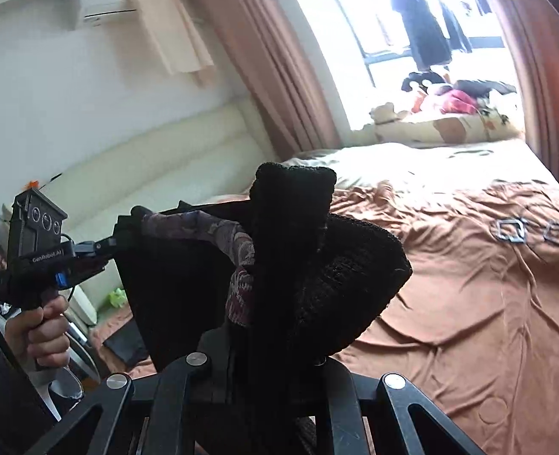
[INFO] pixel <348, 393> depth: 6.3 centimeters
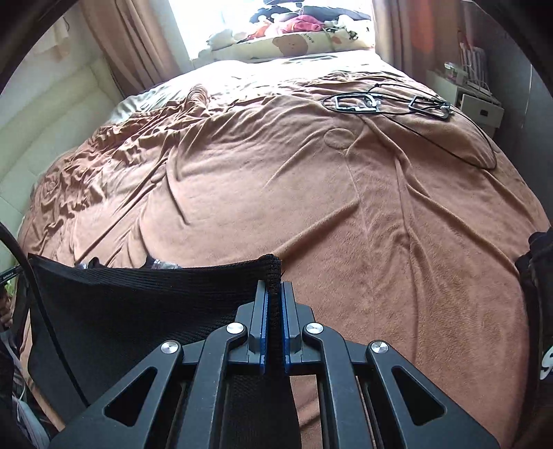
[INFO] pixel <331, 52> depth: 101.3 centimeters
